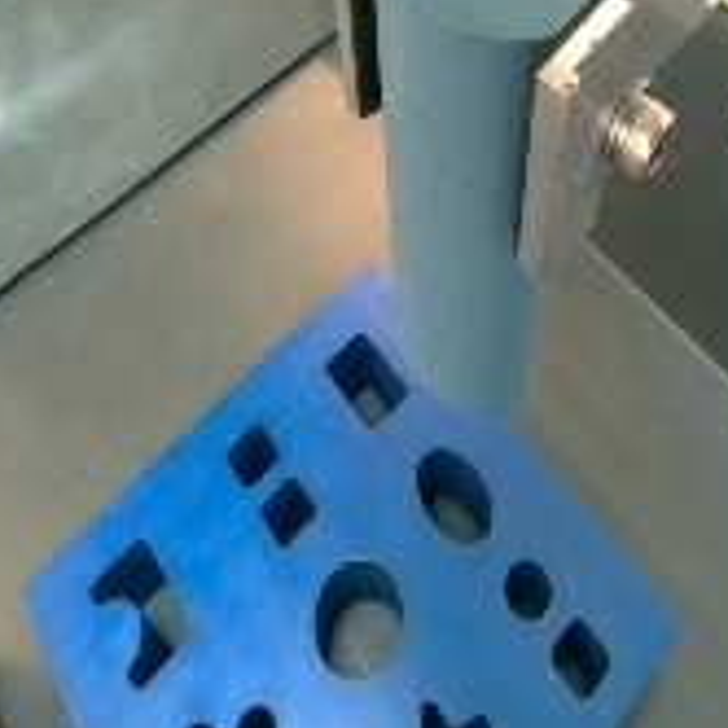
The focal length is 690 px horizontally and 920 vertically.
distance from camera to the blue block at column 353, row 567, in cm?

about 35.1 centimetres

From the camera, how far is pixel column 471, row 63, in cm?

about 11.1 centimetres

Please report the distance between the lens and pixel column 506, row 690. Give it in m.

about 0.313 metres

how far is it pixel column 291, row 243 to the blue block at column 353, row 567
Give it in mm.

about 204 millimetres

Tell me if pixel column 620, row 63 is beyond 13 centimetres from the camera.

no

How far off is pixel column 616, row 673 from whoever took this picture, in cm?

about 31.0 centimetres

